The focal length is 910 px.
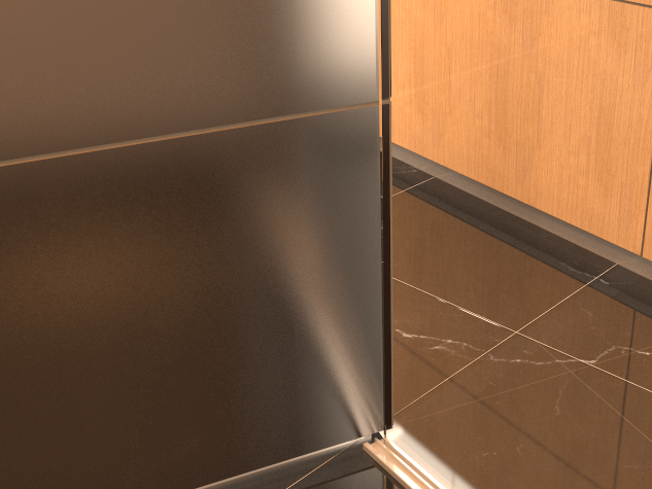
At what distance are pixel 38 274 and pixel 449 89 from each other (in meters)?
0.89

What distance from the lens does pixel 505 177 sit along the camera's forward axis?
1.68 meters

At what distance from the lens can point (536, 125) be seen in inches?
61.8

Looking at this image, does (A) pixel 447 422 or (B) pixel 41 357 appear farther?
(A) pixel 447 422

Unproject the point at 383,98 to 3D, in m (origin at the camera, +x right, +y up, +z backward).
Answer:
(0.12, 0.31, -1.94)

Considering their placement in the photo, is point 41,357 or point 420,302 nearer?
point 41,357

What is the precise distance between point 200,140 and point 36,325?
0.50 meters

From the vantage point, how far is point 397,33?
1.83 m

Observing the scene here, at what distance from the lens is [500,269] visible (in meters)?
1.77

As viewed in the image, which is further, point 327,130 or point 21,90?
point 327,130

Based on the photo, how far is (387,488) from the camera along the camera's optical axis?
2.25m

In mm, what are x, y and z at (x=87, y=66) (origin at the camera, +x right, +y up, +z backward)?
(-443, 331, -1699)

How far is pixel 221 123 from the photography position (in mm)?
1847

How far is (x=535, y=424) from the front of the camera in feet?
5.95

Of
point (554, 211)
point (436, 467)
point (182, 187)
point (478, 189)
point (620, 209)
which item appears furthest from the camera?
point (436, 467)

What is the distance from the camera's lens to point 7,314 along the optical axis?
1.84 metres

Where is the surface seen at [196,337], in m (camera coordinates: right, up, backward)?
(-0.28, -0.20, -2.03)

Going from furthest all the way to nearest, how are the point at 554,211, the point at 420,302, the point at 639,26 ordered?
the point at 420,302 → the point at 554,211 → the point at 639,26

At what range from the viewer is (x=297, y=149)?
1.94 metres

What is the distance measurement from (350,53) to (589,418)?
87 centimetres

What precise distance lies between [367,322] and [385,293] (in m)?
0.09

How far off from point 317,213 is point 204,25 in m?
0.50

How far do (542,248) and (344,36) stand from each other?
0.61 metres
